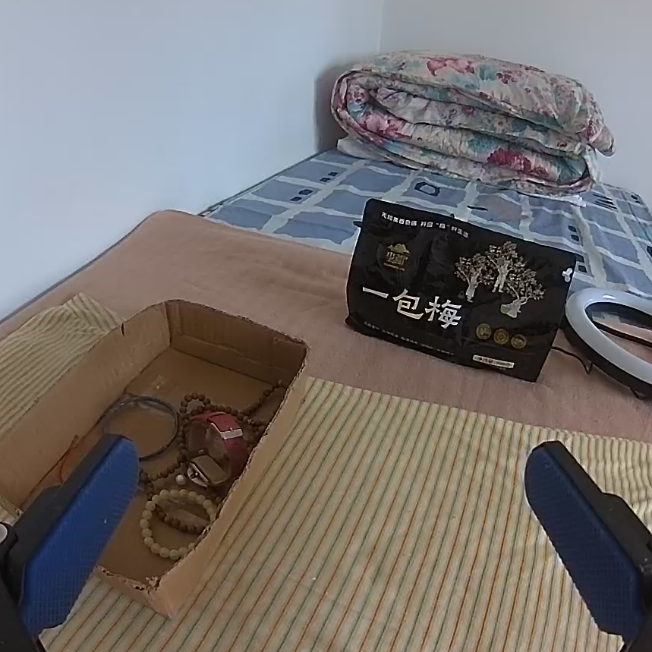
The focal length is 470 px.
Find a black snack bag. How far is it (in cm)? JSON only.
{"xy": [439, 285], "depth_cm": 49.2}
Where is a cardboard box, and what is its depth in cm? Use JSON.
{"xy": [174, 350], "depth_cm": 47.3}
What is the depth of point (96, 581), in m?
0.261
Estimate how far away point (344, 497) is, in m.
0.349
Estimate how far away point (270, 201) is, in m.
0.931
